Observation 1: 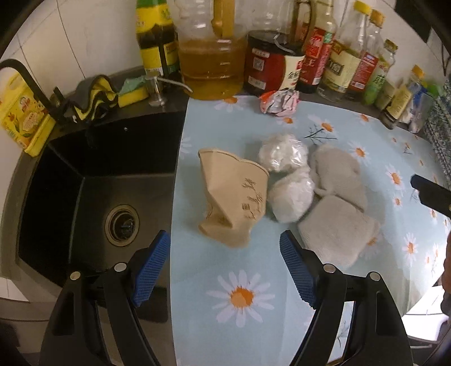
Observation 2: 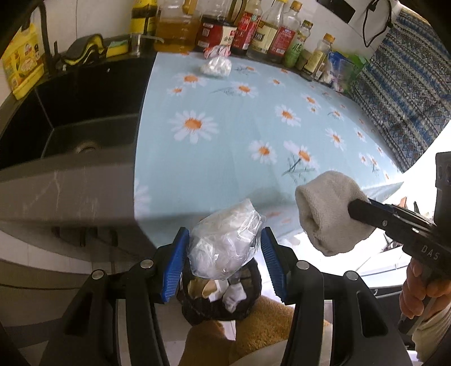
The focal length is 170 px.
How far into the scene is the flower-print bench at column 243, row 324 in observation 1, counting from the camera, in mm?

139

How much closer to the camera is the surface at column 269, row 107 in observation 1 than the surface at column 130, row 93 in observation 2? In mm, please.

134

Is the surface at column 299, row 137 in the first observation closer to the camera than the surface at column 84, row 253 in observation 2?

Yes

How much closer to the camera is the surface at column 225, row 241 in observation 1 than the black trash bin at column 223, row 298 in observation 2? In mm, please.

334

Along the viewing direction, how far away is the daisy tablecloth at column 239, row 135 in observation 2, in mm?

236

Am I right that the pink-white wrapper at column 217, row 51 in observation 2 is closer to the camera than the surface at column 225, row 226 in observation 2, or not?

No

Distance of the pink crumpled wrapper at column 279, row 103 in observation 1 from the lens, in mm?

233

